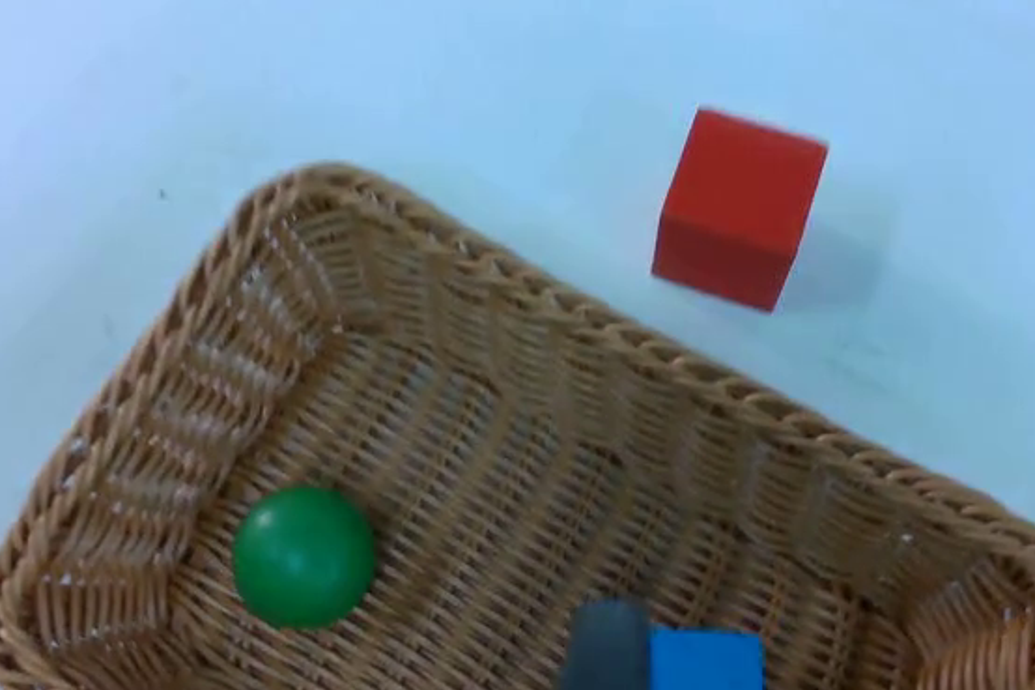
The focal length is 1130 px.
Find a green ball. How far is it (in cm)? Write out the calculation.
Location: (301, 543)
Endpoints: (304, 485), (304, 627)
Span in pixels = 627 - 485 = 142 px
Physical span: about 4.6 cm
Depth = focal length * physical span / span in pixels = 1130 * 4.6 / 142 = 36.6 cm
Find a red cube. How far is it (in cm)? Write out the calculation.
Location: (746, 178)
Endpoints: (711, 291), (761, 125)
Span in pixels = sqrt((761 - 711)^2 + (291 - 125)^2) = 173 px
Physical span: about 6.3 cm
Depth = focal length * physical span / span in pixels = 1130 * 6.3 / 173 = 41.2 cm
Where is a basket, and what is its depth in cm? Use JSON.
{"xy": [542, 459], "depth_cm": 40.4}
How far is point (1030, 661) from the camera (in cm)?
33.3
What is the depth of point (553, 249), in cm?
44.2
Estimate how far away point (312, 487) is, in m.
0.381
